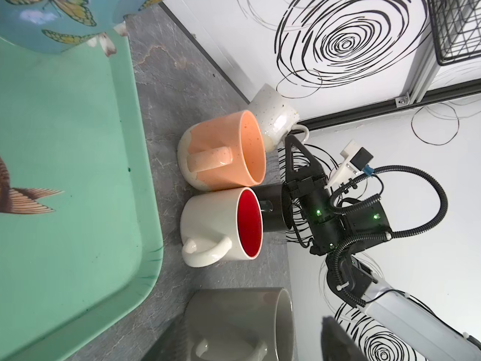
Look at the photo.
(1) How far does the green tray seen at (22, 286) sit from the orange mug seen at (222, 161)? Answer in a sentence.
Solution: The orange mug seen at (222, 161) and the green tray seen at (22, 286) sit about 16.8 centimetres from each other.
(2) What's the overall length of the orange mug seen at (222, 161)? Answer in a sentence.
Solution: Tip to tip, the orange mug seen at (222, 161) measures about 12.1 centimetres.
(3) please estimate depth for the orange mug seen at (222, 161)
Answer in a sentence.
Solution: From where the picture was taken, the orange mug seen at (222, 161) is about 24.9 centimetres away.
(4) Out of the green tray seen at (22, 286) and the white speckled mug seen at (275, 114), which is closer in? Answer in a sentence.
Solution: Of the green tray seen at (22, 286) and the white speckled mug seen at (275, 114), the one in front from the camera's view is the green tray.
